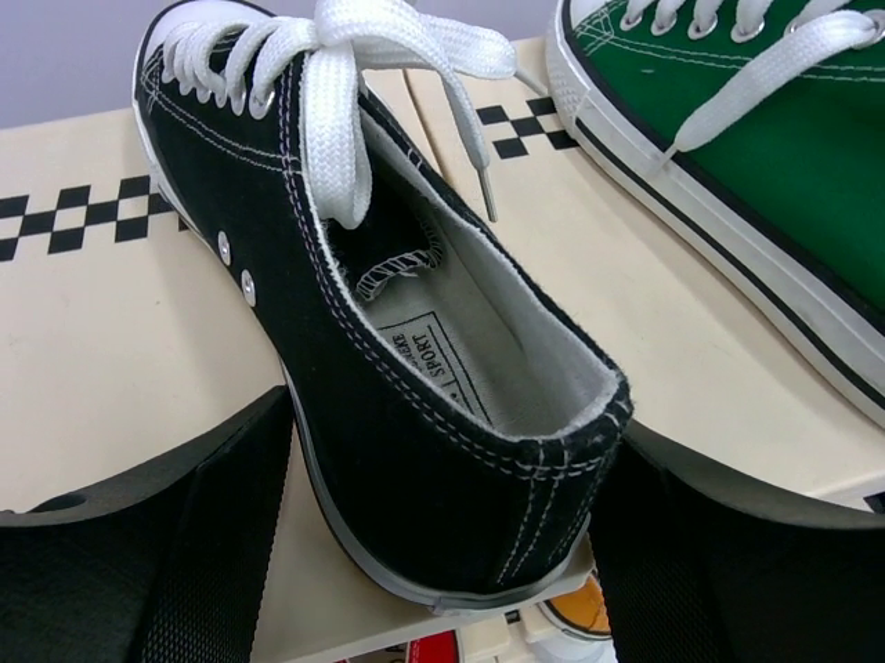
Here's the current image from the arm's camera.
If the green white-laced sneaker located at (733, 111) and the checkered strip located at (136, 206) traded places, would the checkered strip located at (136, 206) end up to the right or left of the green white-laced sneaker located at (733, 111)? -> right
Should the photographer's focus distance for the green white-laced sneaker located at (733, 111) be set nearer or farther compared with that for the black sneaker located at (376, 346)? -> farther
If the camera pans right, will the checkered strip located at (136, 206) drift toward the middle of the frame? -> no
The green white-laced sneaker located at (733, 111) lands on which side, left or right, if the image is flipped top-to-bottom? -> right
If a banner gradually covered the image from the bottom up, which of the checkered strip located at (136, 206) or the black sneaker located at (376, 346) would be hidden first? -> the black sneaker
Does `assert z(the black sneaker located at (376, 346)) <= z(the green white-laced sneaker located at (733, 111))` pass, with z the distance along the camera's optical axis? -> yes
